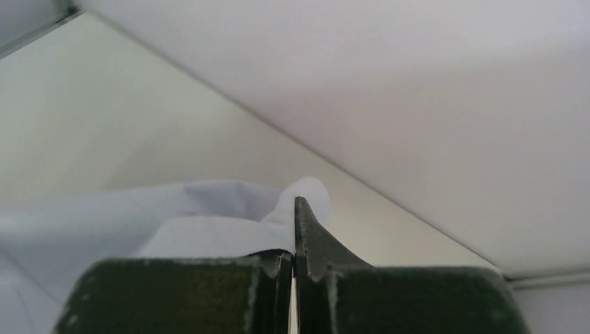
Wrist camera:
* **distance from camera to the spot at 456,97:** 43.8 cm
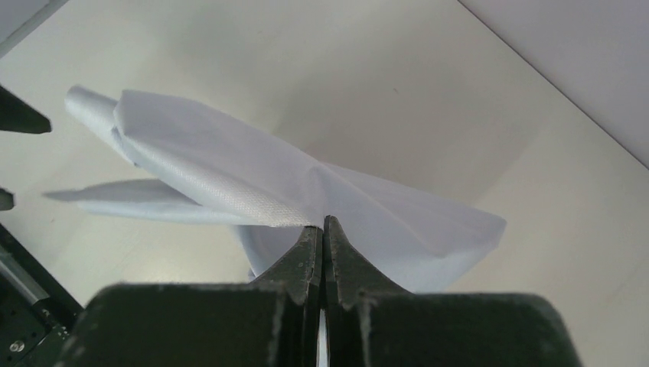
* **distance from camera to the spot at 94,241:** 45.3 cm
